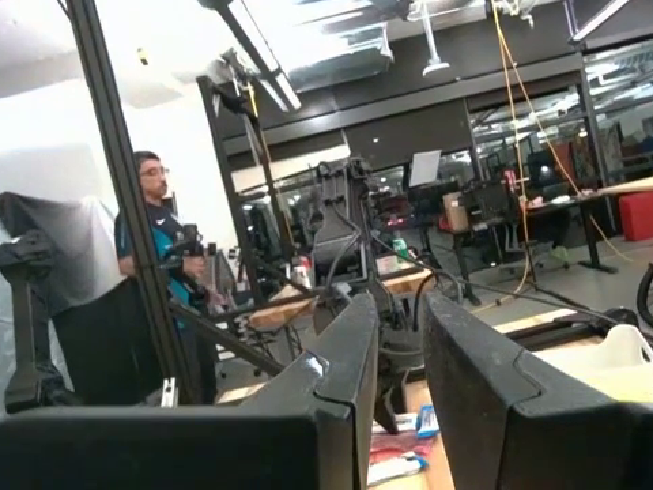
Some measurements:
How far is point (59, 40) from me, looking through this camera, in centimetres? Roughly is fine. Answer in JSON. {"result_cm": 344}
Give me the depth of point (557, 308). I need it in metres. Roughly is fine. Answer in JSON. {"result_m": 3.17}
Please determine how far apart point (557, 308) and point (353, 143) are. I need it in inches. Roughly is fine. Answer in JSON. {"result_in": 103}
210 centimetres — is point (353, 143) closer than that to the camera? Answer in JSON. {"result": false}
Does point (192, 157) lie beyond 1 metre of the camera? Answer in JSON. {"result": true}
